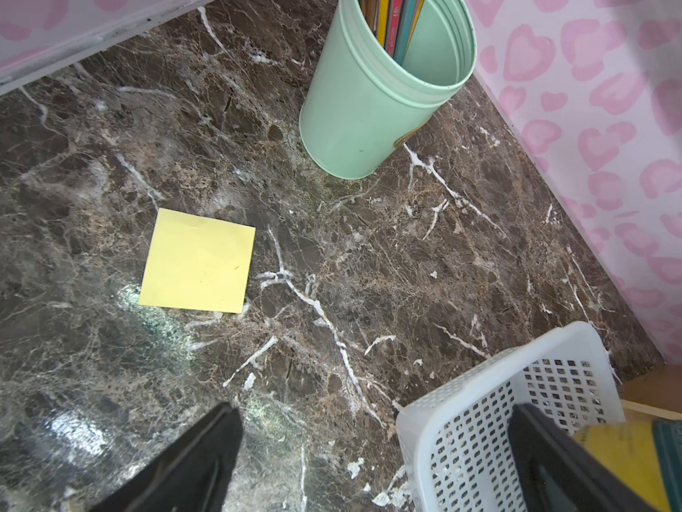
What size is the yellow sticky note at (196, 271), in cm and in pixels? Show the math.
Actual span ≈ 7.6 cm
Endpoints: (189, 308), (207, 218)
Span in pixels = √((207 - 189)² + (308 - 218)²) = 92 px
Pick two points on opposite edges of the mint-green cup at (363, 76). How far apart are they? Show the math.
Actual span ≈ 10.7 cm
Endpoints: (319, 61), (443, 103)
Span in pixels = √((443 - 319)² + (103 - 61)²) = 131 px
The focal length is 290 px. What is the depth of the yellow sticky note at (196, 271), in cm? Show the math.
Distance = focal length · actual span / span in pixels = 290 · 7.6 / 92 = 24.0 cm
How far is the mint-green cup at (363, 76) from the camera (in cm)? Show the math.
Distance = focal length · actual span / span in pixels = 290 · 10.7 / 131 = 23.7 cm
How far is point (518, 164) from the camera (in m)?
0.479
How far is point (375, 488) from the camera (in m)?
0.295
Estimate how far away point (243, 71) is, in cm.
30.0
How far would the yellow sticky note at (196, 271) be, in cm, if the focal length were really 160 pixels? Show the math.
Distance = focal length · actual span / span in pixels = 160 · 7.6 / 92 = 13.2 cm
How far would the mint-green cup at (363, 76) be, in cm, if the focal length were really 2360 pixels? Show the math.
Distance = focal length · actual span / span in pixels = 2360 · 10.7 / 131 = 192.8 cm
